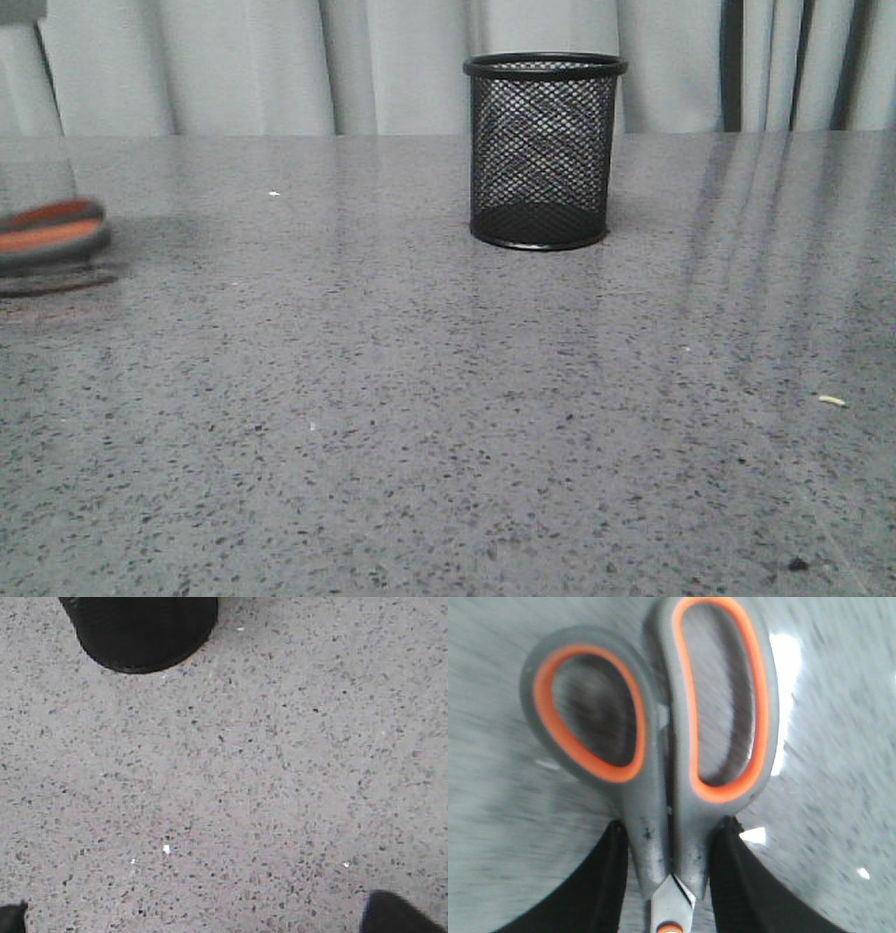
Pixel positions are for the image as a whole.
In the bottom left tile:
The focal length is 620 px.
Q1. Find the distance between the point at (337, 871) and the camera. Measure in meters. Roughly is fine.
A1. The depth is 0.28 m.

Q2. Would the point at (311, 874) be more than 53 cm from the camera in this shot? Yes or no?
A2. no

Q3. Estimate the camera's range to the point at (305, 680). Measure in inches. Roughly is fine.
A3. Somewhere near 13 in.

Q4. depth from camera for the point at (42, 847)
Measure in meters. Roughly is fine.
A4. Close to 0.30 m.

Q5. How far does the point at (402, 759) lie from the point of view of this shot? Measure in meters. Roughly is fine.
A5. Roughly 0.30 m.

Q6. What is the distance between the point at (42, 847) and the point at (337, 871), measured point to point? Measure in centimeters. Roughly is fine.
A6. approx 14 cm

